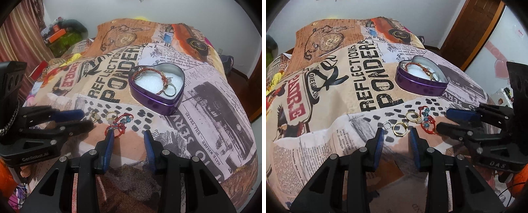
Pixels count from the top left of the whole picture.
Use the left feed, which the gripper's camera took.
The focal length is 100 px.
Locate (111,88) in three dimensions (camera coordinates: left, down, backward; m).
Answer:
(0.032, -0.040, -0.196)

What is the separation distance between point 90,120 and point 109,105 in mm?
47

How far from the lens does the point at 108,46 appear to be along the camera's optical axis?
0.46 meters

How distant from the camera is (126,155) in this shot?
112mm

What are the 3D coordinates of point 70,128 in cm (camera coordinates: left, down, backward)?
(7.1, 2.5, -10.9)

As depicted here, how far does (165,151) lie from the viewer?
2.97 inches

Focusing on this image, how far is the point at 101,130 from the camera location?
0.464 ft

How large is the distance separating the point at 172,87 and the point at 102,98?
12.3 cm

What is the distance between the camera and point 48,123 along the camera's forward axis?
0.16 m

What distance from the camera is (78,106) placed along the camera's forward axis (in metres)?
0.17

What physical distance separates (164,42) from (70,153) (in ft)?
1.59

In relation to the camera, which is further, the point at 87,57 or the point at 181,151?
the point at 87,57

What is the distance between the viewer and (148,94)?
13.7cm

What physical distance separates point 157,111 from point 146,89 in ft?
0.12

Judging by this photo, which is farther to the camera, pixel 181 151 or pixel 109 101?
pixel 109 101

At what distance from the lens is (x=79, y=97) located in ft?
0.61

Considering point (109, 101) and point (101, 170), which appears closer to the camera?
point (101, 170)
